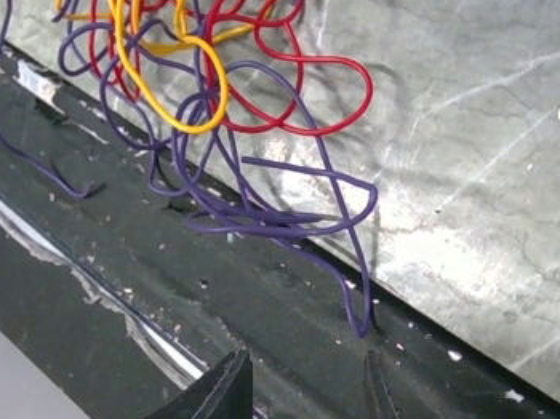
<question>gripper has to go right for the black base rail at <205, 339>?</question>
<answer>nope</answer>
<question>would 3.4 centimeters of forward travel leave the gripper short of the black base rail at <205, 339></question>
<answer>yep</answer>
